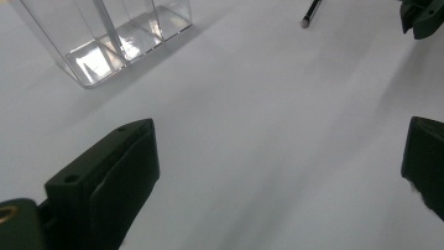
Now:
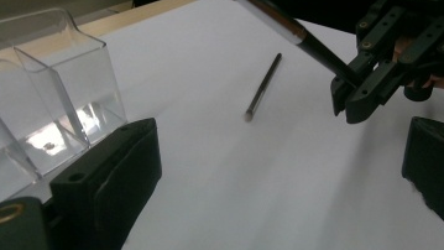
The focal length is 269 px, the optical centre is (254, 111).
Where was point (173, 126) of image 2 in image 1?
[234, 31]
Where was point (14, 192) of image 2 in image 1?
[112, 78]
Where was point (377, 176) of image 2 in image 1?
[433, 80]
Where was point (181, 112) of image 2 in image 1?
[240, 19]
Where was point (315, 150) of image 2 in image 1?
[371, 55]
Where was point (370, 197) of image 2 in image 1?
[424, 97]
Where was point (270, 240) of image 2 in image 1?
[328, 124]
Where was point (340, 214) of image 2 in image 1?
[393, 109]
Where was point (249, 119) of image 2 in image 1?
[305, 26]
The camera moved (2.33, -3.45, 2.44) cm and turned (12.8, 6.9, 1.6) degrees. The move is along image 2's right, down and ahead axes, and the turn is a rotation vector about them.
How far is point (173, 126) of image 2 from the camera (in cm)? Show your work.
In image 1: (234, 31)
Lens distortion: small
Without the rotation = (234, 31) rotated by (-12.8, -6.9, -1.6) degrees = (201, 94)
Shift in y = 94 − 126 = -32 px
Pixels from centre = 94 − 111 = -17 px
Depth = (focal length × move down − pixels from centre × move ahead) / shift = (269 × (-3.45) − (-17) × 2.44) / (-32) = (-928.05 − (-41.48)) / (-32) = -886.57 / (-32) = 27.7 cm
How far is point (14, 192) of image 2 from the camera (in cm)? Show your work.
In image 1: (112, 78)
Lens distortion: small
Without the rotation = (112, 78) rotated by (-12.8, -6.9, -1.6) degrees = (68, 143)
Shift in x = 68 − 14 = 54 px
Pixels from centre = 68 − 254 = -186 px
Depth = (focal length × move right − pixels from centre × move ahead) / shift = (269 × 2.33 − (-186) × 2.44) / 54 = (626.77 − (-453.84)) / 54 = 1080.61 / 54 = 20.0 cm
